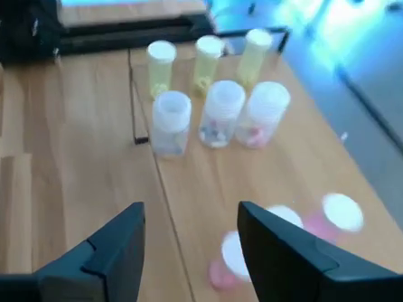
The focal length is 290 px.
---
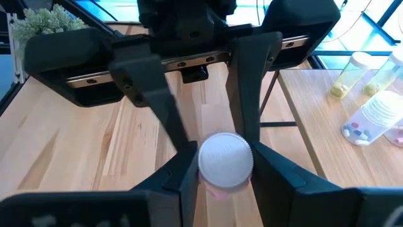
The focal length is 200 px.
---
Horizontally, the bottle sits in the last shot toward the right.
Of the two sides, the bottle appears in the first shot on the right.
